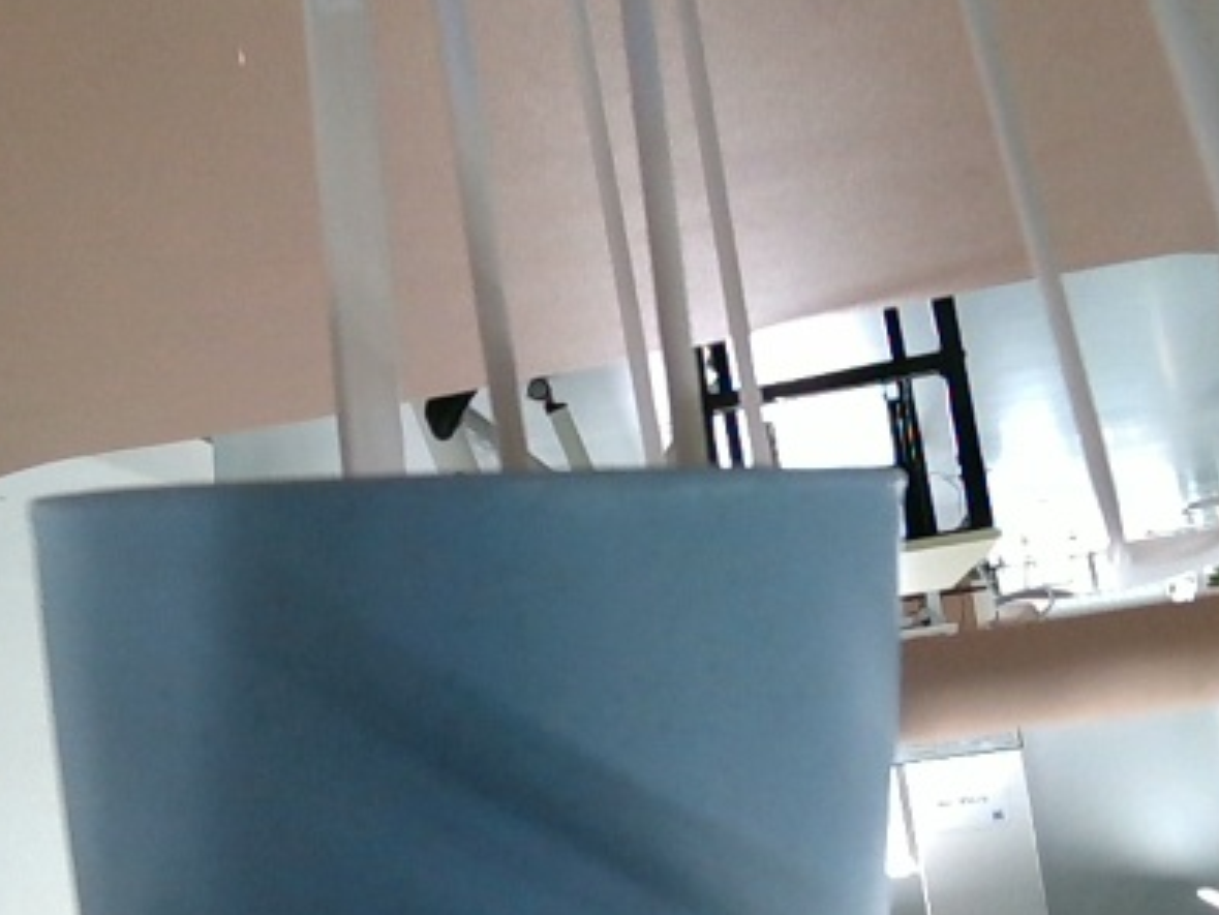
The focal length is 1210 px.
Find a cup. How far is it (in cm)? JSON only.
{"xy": [479, 894], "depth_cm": 10.4}
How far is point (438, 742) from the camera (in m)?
0.102
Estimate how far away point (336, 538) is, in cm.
9.9
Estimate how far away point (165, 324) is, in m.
0.435
